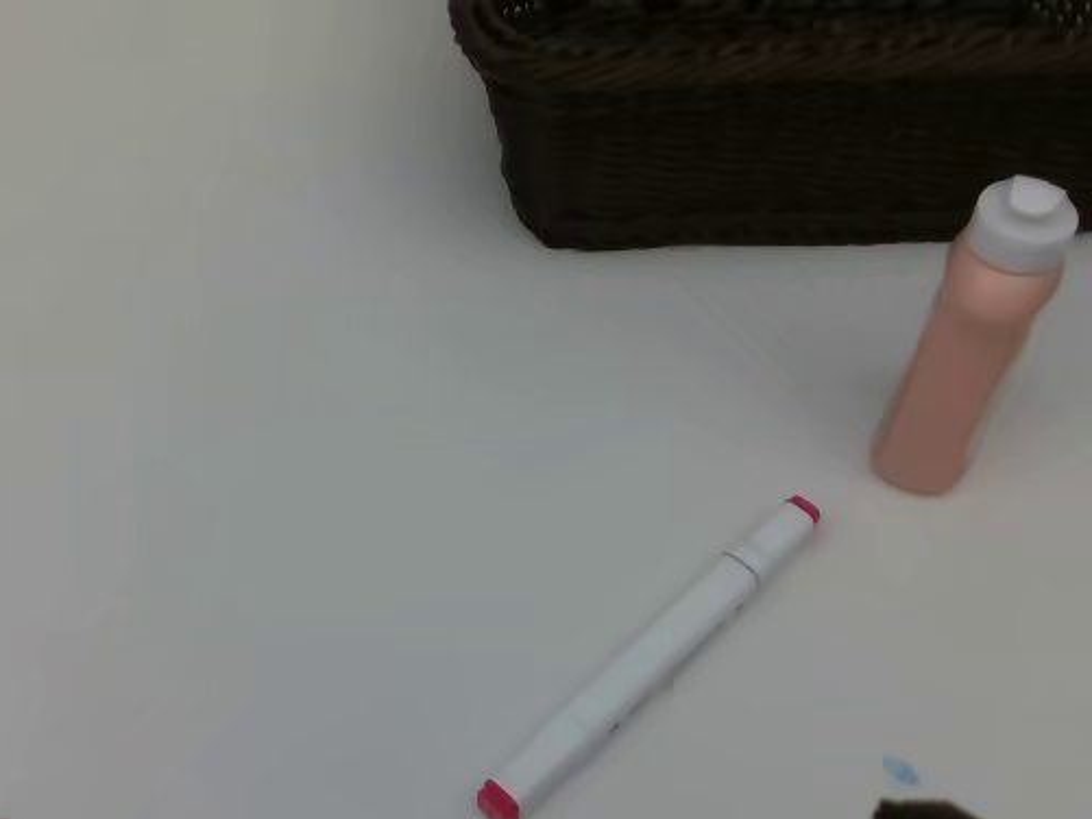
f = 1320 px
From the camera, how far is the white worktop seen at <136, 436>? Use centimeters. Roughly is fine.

About 46cm

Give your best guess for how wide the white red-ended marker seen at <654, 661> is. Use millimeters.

About 16mm

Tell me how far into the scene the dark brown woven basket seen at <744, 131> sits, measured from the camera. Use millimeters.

About 448mm

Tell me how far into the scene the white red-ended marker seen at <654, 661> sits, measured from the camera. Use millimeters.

About 384mm

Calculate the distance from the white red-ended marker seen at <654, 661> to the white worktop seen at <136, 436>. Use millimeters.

About 197mm

